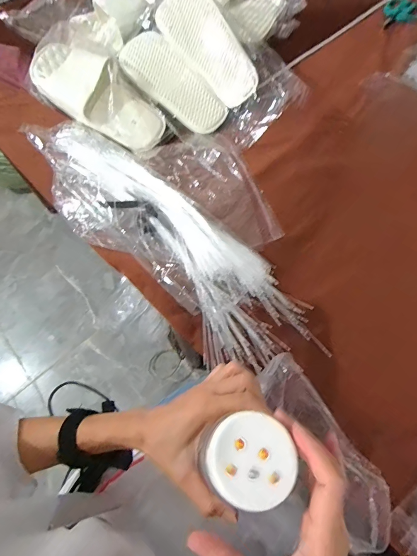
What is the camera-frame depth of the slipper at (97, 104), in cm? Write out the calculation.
Opposite edges: (34, 57), (165, 129)
Actual size across the line of sight ~ 27.3 cm
Size in pixels = sqrt((165 - 34)**2 + (129 - 57)**2) = 149 px
Focal length ~ 330 px
Distance from the camera = focal length * actual size / size in pixels = 330 * 27.3 / 149 = 60.5 cm
